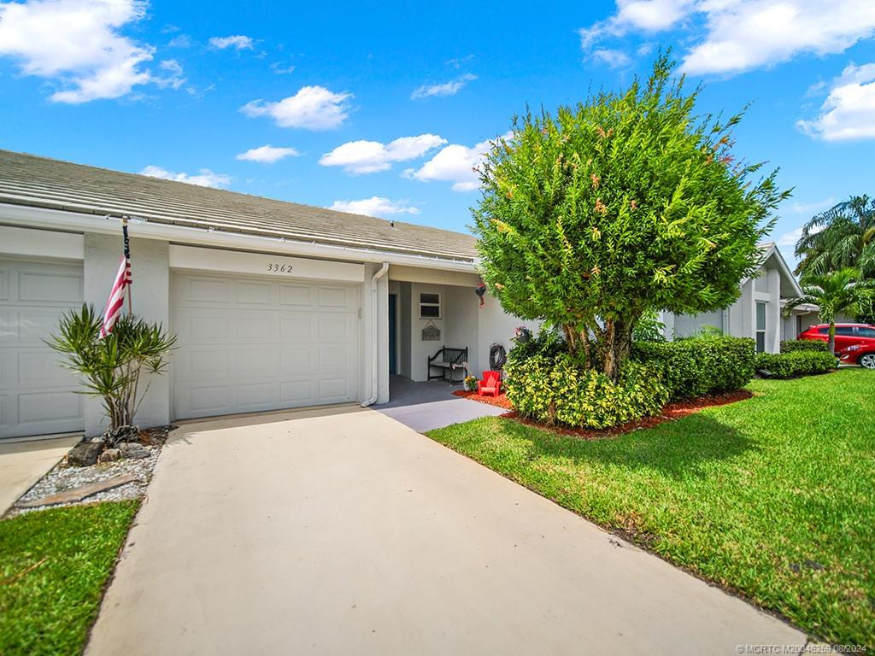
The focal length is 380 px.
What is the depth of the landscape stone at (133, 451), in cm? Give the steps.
Edges: (119, 450), (150, 450)
Actual span ≈ 38.5 cm
Span in pixels = 150 - 119 = 31 px
Depth = focal length * actual span / span in pixels = 380 * 38.5 / 31 = 471.9 cm
